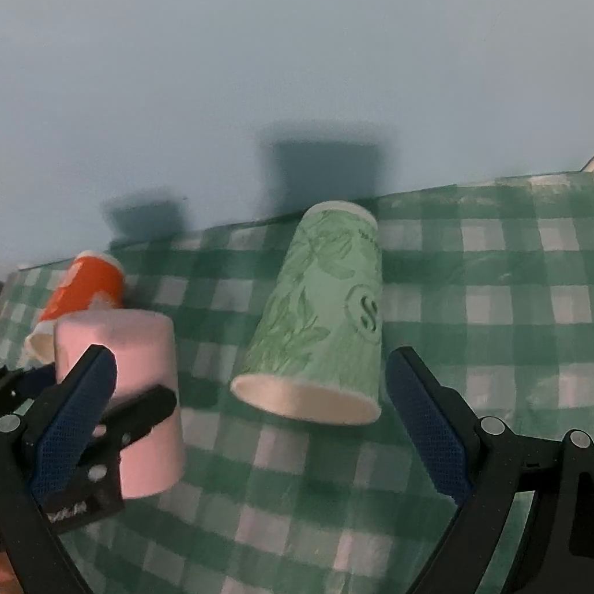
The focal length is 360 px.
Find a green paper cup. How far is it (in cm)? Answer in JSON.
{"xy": [321, 319], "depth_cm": 17.5}
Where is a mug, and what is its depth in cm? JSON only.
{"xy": [142, 353], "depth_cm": 16.4}
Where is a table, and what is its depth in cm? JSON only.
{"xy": [525, 319], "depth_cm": 18.7}
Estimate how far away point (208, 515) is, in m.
0.202
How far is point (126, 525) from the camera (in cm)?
21.5
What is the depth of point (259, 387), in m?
0.208
